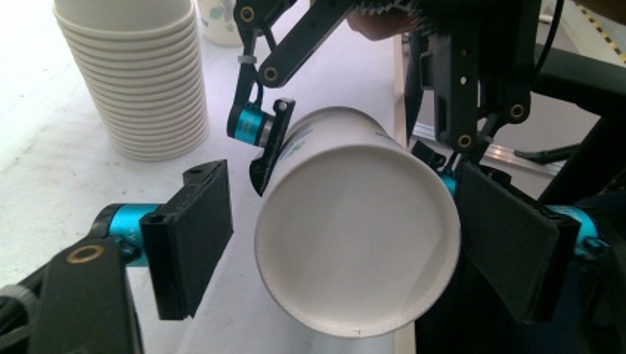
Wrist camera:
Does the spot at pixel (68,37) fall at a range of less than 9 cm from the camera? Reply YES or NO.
NO
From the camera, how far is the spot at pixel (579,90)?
31.8 cm
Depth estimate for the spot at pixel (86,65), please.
18.0 cm
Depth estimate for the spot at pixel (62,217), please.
19.5 cm
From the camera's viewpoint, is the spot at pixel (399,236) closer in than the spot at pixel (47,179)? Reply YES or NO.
YES
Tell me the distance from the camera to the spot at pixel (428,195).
7.6 cm
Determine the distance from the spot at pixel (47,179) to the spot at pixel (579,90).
46.4 cm
